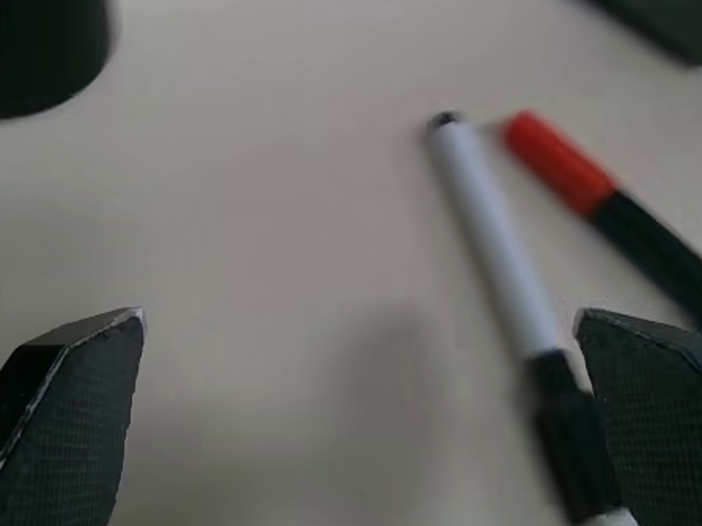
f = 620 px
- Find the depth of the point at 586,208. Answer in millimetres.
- Around 160 mm.
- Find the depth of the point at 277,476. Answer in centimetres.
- That's 11.2 cm.
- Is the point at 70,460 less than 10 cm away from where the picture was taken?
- Yes.
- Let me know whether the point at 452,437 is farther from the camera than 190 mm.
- No.
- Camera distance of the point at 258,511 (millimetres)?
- Its depth is about 106 mm.
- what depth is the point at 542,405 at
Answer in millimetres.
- Close to 130 mm.
